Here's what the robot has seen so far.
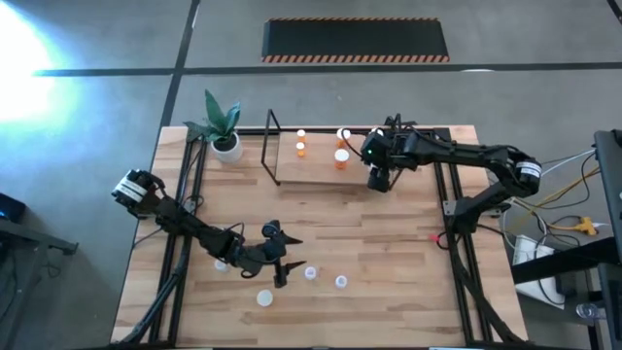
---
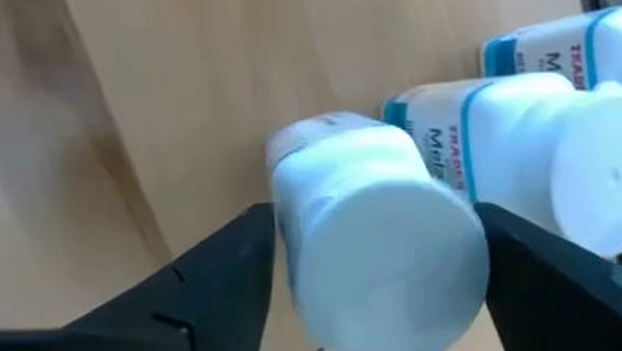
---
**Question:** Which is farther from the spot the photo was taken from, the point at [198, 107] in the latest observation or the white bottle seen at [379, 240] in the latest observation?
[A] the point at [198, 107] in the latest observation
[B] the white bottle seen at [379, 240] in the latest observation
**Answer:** A

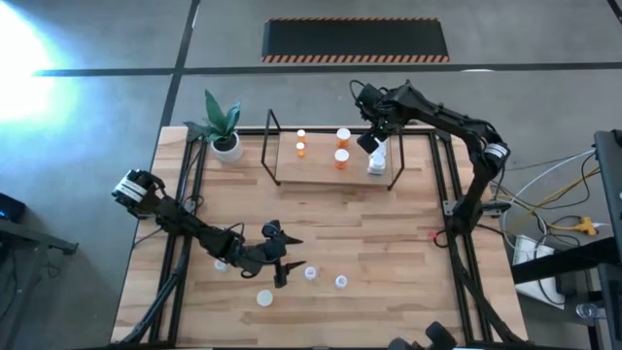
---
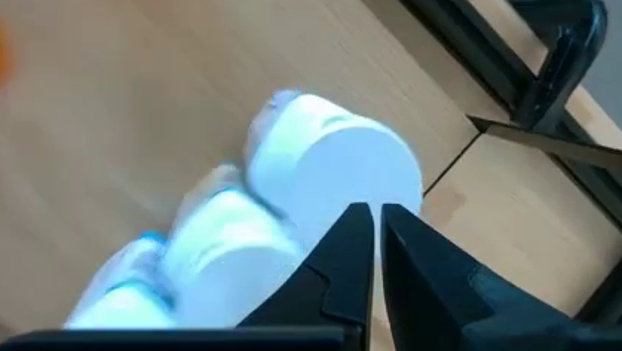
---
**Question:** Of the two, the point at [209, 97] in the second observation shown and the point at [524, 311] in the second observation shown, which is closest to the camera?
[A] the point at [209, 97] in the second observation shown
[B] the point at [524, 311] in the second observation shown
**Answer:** B

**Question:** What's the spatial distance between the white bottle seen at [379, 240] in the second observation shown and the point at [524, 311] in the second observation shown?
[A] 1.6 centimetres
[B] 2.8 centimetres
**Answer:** B

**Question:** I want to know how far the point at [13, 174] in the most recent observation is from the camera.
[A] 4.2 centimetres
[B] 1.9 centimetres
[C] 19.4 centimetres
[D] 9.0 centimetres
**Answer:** C

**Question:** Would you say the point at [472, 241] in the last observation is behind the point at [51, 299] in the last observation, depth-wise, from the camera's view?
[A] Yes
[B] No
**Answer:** A

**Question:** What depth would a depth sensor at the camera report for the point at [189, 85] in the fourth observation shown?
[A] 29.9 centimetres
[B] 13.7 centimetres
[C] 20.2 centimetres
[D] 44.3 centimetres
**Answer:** C

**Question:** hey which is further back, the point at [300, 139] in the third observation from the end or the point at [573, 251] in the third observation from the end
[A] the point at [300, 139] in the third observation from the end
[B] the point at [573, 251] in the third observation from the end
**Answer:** A

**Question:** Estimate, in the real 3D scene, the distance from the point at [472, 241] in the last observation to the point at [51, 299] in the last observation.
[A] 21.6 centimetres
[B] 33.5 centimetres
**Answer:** A

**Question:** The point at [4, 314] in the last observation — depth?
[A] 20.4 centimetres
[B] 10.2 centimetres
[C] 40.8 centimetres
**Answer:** A

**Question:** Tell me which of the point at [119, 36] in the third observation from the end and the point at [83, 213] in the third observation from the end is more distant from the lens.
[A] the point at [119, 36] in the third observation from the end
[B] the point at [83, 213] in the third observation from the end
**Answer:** B

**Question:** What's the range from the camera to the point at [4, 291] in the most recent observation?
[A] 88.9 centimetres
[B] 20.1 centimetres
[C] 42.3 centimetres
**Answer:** B

